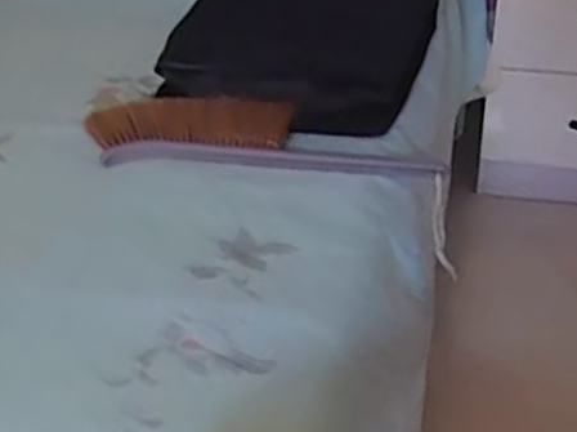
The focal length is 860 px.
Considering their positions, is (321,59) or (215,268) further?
(321,59)

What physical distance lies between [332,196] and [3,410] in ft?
1.109

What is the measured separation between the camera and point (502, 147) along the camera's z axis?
1.460 metres

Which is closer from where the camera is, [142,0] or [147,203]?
[147,203]

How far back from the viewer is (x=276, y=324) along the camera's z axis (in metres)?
0.677

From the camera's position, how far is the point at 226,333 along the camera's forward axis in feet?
2.210

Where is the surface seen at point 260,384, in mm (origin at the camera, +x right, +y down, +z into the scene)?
(-20, 122, 633)

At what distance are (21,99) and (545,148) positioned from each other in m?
0.873

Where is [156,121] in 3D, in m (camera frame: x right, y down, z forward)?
(-0.136, -0.097, 0.881)

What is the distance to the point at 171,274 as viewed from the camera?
0.733 metres

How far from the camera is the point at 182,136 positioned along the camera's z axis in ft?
2.843

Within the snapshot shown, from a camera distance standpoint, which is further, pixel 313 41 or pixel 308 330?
pixel 313 41

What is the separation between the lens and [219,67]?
890mm

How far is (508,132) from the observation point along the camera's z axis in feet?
4.722

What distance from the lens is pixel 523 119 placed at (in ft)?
4.647

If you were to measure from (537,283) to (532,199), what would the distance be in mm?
156

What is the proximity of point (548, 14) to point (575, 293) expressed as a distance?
1.734 ft

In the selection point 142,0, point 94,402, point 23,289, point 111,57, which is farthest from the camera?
point 142,0

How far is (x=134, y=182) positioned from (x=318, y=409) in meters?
0.309

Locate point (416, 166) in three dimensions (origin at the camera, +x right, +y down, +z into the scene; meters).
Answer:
(0.123, -0.047, 0.822)

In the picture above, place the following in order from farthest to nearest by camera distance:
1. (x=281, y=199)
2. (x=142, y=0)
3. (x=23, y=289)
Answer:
(x=142, y=0), (x=281, y=199), (x=23, y=289)

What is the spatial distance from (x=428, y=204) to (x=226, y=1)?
0.294m

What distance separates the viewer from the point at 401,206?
815mm
